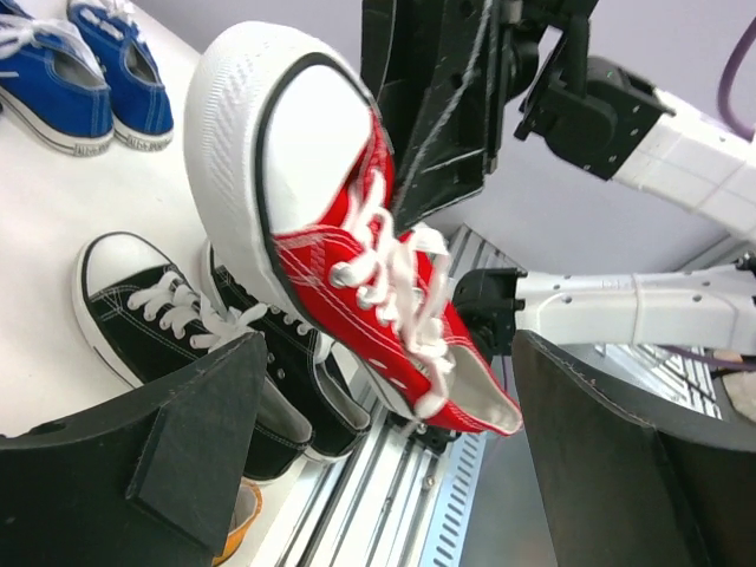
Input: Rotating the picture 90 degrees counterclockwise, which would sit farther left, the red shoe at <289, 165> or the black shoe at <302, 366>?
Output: the red shoe
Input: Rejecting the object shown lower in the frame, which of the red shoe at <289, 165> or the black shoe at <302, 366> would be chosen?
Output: the red shoe
